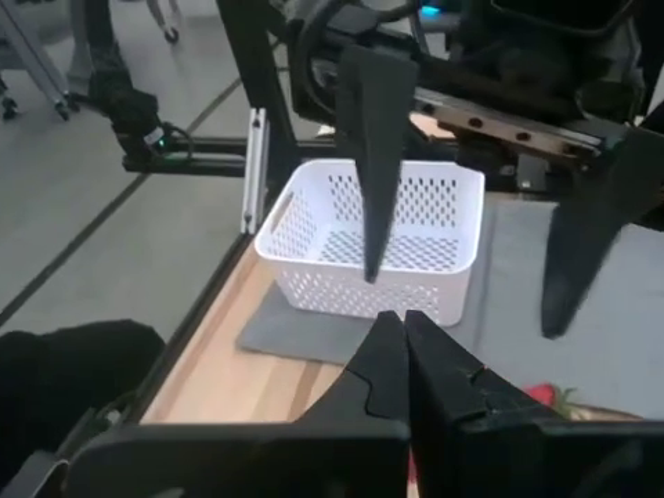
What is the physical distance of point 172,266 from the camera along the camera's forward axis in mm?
1750

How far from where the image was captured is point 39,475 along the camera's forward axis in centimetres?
31.9

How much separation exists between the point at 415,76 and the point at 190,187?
2100 mm

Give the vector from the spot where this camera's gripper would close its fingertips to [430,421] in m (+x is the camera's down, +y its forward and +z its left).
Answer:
(0.009, -0.036, 0.000)

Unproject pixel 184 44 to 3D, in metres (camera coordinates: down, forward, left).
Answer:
(-1.619, 3.608, 1.164)

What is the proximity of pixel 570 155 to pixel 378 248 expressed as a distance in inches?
3.53

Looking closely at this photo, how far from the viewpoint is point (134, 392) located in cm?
41.9

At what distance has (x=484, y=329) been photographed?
0.389 meters

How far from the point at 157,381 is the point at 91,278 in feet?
5.107

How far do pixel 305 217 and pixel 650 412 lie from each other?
1.145 ft

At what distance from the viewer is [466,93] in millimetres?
174

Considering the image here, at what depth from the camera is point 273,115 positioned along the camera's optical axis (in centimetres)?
54.7

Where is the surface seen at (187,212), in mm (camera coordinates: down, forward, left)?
(-160, 1986, 627)

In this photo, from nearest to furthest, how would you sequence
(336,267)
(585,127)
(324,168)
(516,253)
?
(585,127) < (336,267) < (516,253) < (324,168)

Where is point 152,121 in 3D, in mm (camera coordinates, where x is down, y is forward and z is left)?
(-185, 662, 258)

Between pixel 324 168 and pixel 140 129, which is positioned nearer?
pixel 324 168

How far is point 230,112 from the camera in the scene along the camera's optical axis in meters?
2.629

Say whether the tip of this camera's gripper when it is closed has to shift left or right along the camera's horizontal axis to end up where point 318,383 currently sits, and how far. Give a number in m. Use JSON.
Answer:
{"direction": "left", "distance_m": 0.028}

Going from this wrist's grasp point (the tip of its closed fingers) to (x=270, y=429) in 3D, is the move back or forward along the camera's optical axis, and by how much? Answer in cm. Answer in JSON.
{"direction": "back", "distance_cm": 7.3}

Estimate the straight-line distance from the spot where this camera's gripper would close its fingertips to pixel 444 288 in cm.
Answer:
25.6

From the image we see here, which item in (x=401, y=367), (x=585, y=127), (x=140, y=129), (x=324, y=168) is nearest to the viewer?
(x=401, y=367)

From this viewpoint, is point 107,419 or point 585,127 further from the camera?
point 107,419

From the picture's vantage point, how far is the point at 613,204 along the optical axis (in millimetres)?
154

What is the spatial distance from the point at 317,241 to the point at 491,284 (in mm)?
192

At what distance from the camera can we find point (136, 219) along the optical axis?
6.617ft

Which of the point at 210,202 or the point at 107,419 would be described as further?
the point at 210,202

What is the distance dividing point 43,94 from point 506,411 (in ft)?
11.933
